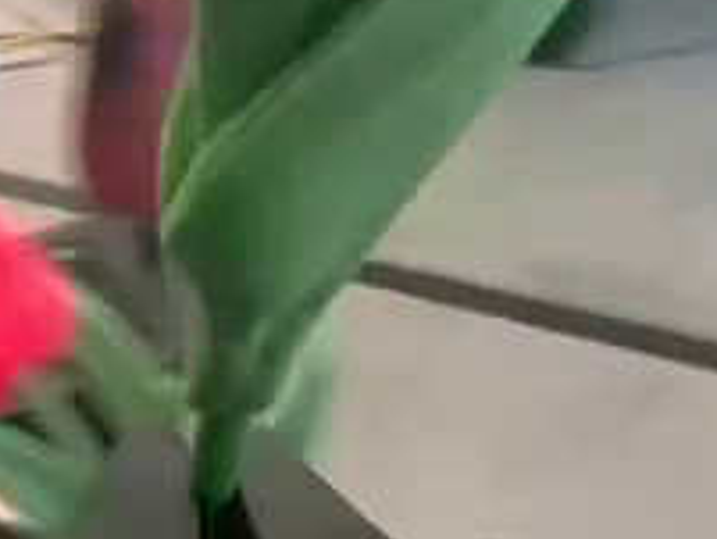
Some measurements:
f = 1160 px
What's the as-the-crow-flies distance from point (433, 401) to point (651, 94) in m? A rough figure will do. roughly 1.1 meters
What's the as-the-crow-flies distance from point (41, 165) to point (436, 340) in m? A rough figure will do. roughly 0.9 meters
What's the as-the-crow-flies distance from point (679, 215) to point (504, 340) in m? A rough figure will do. roughly 0.5 meters
